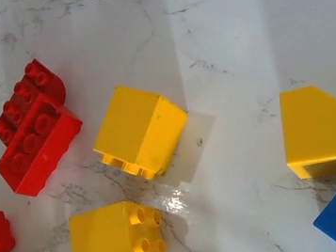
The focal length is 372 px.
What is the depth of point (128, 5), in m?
0.254
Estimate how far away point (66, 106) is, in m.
0.269
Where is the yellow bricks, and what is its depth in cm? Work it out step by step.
Location: (116, 235)
Opposite edges: (71, 242), (161, 229)
Apparent size = sqrt((161 - 71)^2 + (242 - 229)^2) = 91 px
True size: about 5.0 cm
Depth = focal length * true size / apparent size = 372 * 5.0 / 91 = 20.4 cm
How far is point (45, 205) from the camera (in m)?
0.263
